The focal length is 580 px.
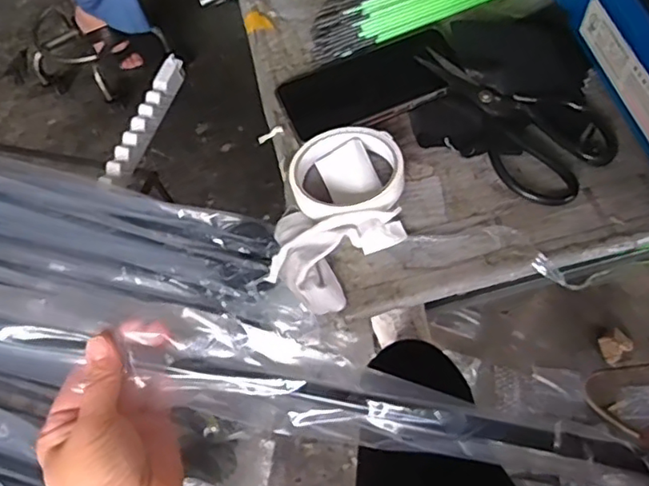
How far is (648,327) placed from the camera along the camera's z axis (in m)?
1.090

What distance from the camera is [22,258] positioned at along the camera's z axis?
769 millimetres

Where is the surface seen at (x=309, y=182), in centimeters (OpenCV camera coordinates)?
(-1.1, -4.9, 46.9)

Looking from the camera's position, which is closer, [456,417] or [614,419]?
[456,417]

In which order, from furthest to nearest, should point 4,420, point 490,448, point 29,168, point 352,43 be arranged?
point 29,168
point 4,420
point 352,43
point 490,448

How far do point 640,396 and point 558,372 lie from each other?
5.77 inches

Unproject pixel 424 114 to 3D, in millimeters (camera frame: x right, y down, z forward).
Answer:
(86, -108, 484)

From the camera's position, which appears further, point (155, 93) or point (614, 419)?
point (614, 419)

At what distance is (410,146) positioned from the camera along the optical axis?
0.471 meters

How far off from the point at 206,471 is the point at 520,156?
42.2cm

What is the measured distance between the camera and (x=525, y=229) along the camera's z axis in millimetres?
425

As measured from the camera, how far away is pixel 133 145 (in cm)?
86.7

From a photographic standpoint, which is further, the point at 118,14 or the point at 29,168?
the point at 118,14

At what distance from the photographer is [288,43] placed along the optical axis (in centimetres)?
55.1

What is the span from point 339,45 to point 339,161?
12.5 cm

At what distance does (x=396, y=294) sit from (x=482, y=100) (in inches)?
7.13

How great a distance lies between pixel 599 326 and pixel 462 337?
0.270 m

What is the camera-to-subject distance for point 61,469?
0.316 meters

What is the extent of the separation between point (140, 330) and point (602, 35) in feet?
1.394

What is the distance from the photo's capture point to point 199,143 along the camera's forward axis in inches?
58.79

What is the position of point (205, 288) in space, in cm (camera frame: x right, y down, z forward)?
(-13.9, 5.5, 70.1)

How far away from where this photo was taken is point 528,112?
45.7 centimetres

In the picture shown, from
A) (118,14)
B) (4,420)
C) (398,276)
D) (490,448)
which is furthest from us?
(118,14)
